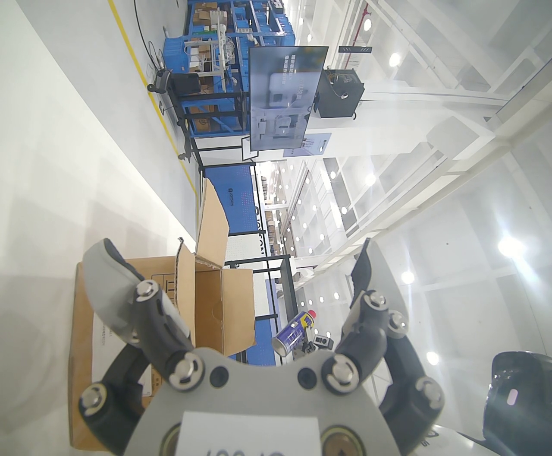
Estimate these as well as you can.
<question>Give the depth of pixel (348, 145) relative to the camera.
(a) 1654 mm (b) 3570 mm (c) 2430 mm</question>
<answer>(b)</answer>
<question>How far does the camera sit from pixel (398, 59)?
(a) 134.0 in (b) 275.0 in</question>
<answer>(a)</answer>
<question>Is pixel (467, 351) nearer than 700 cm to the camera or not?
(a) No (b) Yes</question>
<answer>(b)</answer>
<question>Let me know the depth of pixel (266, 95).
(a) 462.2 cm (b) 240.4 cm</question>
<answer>(b)</answer>
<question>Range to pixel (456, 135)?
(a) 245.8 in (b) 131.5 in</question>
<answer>(b)</answer>
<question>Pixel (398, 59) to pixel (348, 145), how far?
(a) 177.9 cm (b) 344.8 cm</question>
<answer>(a)</answer>
